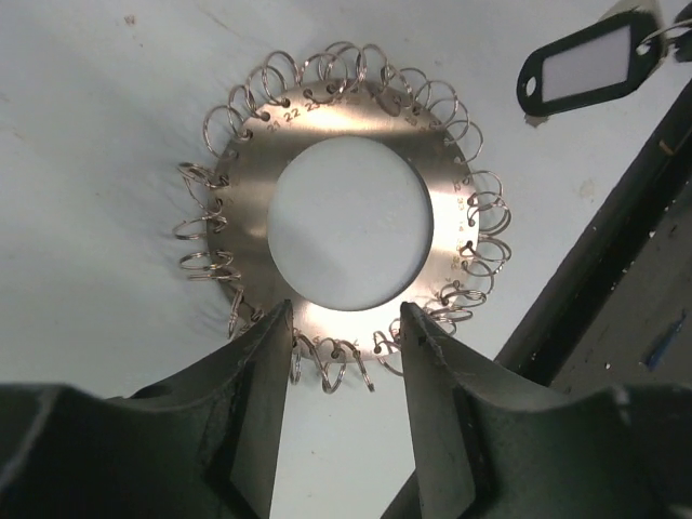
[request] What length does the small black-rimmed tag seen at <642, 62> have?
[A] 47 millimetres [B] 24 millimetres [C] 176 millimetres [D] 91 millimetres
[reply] [A] 47 millimetres
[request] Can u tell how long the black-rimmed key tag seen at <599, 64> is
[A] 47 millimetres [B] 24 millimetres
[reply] [A] 47 millimetres
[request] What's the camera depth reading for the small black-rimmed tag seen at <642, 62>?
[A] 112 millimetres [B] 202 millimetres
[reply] [A] 112 millimetres
